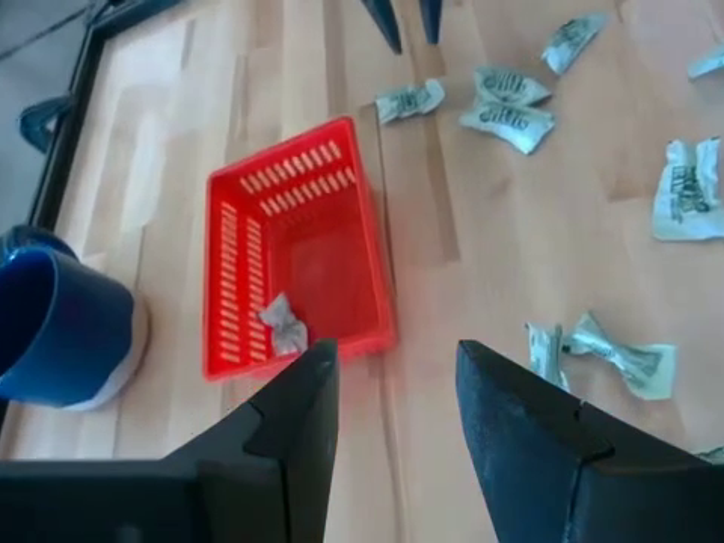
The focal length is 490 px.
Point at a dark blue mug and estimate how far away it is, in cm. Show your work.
Location: (50, 344)
Endpoints: (15, 399), (90, 270)
Apparent span = √((90 - 15)² + (399 - 270)²) = 149 px
Actual span ≈ 9.6 cm
Depth = focal length · actual span / apparent span = 490 · 9.6 / 149 = 31.6 cm
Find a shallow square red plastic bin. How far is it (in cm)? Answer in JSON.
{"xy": [291, 219], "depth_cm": 36.6}
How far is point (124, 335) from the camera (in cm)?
35.4
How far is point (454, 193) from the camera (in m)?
0.32
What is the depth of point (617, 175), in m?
0.28
